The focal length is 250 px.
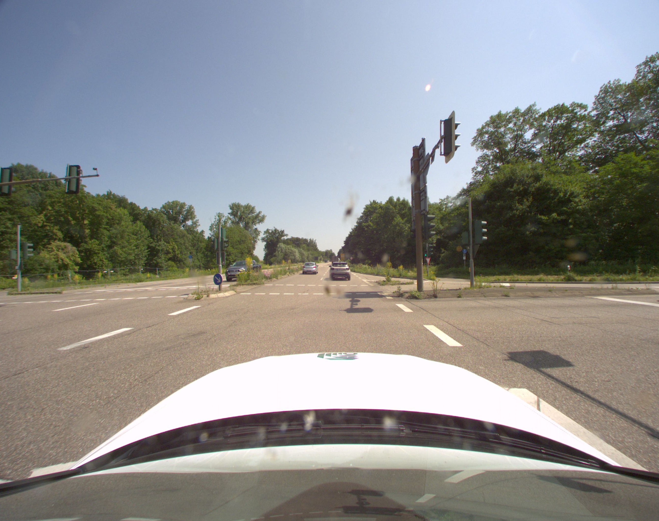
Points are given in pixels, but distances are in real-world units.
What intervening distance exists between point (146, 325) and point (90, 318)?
2876mm

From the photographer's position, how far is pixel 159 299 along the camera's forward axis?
11.6 m

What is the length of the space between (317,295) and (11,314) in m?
11.1

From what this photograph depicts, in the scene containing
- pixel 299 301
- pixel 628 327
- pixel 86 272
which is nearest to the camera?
pixel 628 327

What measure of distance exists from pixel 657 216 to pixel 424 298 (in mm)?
24063

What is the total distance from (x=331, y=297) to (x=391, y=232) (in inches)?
1169

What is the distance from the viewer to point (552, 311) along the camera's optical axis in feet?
23.9

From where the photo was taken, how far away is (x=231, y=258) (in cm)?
7027

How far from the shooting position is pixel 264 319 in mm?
6744

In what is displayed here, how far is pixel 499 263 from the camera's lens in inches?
992

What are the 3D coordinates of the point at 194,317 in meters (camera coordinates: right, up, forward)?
(-4.02, -1.67, 7.11)

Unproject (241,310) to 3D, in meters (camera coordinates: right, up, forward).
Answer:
(-3.02, -1.65, 8.01)

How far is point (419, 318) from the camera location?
6745 millimetres

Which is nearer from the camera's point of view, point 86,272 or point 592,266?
point 592,266

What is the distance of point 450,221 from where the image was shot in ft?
126

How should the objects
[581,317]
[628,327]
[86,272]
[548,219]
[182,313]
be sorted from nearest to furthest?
[628,327]
[581,317]
[182,313]
[548,219]
[86,272]

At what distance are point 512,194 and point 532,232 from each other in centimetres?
406

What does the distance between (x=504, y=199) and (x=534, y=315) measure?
75.1 ft

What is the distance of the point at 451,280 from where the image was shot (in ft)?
70.3

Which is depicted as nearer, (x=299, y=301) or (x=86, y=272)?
(x=299, y=301)

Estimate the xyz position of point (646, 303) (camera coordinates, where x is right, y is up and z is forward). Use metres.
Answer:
(10.18, -1.43, 8.02)

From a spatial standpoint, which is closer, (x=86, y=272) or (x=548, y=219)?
(x=548, y=219)

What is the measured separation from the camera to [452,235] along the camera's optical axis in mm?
37112
